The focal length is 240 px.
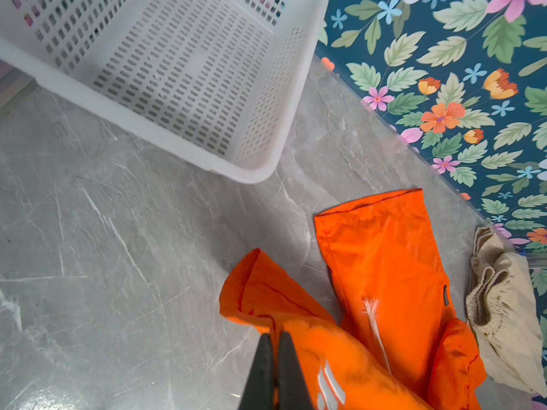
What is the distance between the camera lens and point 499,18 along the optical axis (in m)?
0.36

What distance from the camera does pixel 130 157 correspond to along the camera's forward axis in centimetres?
30.1

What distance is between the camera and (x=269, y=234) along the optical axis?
359 millimetres

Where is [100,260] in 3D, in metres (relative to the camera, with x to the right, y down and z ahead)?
(-0.188, 0.057, 0.266)

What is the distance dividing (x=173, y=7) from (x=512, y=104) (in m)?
0.61

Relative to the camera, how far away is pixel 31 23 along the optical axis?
8.66 inches

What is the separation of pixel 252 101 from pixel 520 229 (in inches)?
32.56

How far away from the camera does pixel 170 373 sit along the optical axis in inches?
10.65

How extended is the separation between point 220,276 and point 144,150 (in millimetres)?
178

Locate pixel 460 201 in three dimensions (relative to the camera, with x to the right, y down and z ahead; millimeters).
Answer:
(486, -8, 614)

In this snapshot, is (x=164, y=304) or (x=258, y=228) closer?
(x=164, y=304)

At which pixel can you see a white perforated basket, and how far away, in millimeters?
(170,84), 335 millimeters

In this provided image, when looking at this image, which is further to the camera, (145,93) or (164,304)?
(145,93)

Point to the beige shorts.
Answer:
(503, 319)

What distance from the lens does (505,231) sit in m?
0.70

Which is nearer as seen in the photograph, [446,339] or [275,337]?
[275,337]

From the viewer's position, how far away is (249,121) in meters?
0.36

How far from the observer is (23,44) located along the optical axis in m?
0.21

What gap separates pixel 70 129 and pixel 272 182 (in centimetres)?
25.4
